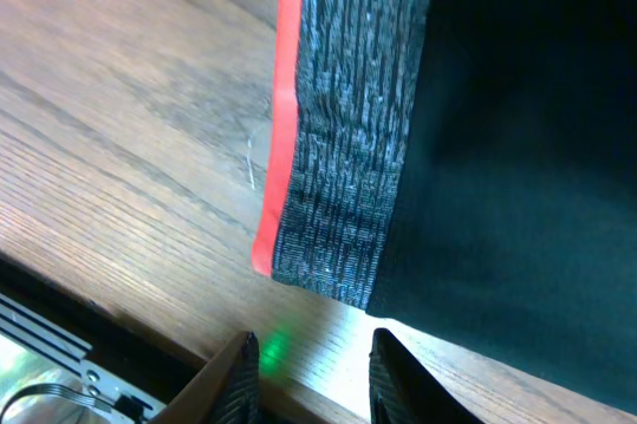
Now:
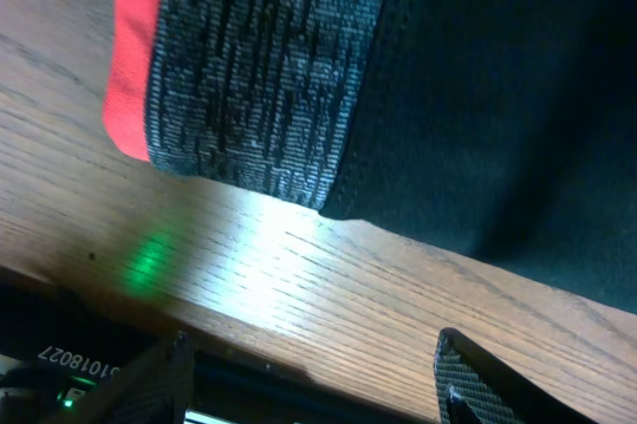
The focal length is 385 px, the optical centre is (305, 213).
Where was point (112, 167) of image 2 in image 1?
[271, 288]
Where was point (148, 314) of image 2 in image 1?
[272, 394]
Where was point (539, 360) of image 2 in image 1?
out of view
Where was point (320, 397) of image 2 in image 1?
out of view
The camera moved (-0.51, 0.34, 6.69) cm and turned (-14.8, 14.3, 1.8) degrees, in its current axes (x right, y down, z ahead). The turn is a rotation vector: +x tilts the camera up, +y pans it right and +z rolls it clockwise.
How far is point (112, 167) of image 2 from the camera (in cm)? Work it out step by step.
In image 1: (271, 288)
Lens distortion: small
Without the rotation = (271, 288) rotated by (14.8, -14.3, -1.8) degrees = (172, 191)
Disparity in x = 172 - 112 = 60 px
Pixels from centre = 172 - 305 = -133 px
Depth = (focal length · move right - pixels from centre · move ahead) / disparity = (385 · (-0.51) - (-133) · 6.69) / 60 = (-196.35 - (-889.77)) / 60 = 693.42 / 60 = 11.6 cm
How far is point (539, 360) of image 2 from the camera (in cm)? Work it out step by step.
In image 1: out of view, so can't triangulate
Depth ≈ 15.2 cm
